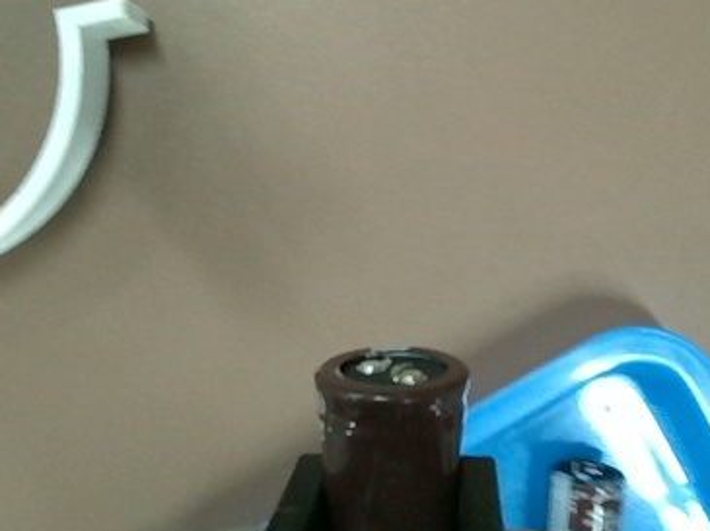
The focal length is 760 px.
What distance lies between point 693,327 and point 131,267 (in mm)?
233

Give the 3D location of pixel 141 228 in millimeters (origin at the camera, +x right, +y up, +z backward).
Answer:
(-85, 15, -314)

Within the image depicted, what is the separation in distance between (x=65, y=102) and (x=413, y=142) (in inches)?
5.14

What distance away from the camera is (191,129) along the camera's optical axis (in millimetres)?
309

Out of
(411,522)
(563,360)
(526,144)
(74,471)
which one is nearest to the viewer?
(411,522)

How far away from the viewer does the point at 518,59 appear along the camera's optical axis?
11.74 inches

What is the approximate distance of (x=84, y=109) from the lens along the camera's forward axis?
29.3cm

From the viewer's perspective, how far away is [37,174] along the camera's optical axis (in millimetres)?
290

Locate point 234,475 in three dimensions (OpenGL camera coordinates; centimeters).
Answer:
(-4.9, -8.6, -32.0)

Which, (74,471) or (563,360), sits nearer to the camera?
(563,360)

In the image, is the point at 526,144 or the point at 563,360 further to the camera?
the point at 526,144

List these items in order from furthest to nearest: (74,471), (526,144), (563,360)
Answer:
(74,471) → (526,144) → (563,360)

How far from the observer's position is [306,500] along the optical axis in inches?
5.70

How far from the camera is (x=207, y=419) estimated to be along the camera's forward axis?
1.047 feet

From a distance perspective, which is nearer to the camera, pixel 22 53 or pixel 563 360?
pixel 563 360

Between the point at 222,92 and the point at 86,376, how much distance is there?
12.7 cm

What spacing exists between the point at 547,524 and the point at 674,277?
11.6cm

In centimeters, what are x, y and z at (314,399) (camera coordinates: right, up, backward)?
(-1.6, -5.5, -31.6)

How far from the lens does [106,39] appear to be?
0.993 feet

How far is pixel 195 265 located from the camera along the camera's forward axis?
0.31 meters

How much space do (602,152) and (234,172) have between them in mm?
150

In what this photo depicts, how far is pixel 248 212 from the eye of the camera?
311mm

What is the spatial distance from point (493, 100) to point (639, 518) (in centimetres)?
18.5
